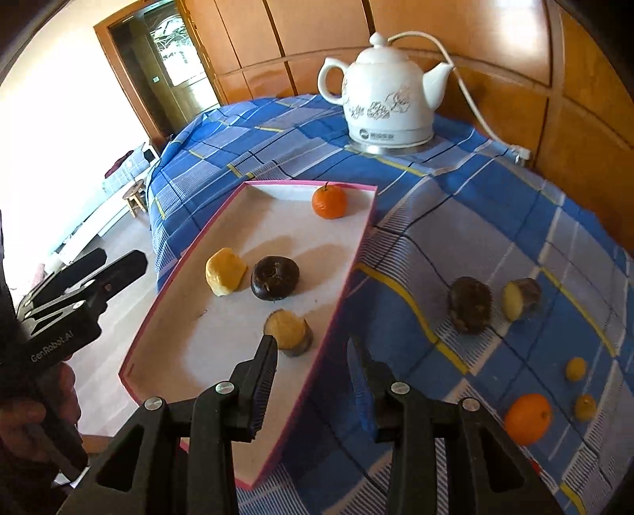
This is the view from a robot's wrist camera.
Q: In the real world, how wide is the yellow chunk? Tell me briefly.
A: The yellow chunk: about 0.043 m.
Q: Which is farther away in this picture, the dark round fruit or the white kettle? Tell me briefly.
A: The white kettle, I'd say.
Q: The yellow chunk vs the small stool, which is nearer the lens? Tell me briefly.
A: Closer: the yellow chunk
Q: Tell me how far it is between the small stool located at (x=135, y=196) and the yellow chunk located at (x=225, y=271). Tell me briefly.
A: They're about 1.976 m apart.
